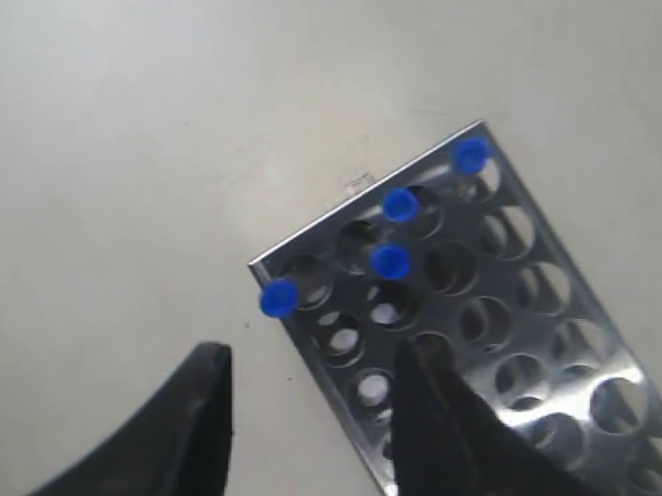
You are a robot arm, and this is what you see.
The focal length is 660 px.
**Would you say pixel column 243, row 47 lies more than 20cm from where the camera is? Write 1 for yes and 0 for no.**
1

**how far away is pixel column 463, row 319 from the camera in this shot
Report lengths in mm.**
about 265mm

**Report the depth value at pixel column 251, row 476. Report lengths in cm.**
about 34.1cm

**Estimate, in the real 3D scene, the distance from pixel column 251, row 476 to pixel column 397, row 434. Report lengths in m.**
about 0.247m

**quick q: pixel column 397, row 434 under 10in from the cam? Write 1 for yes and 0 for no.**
1

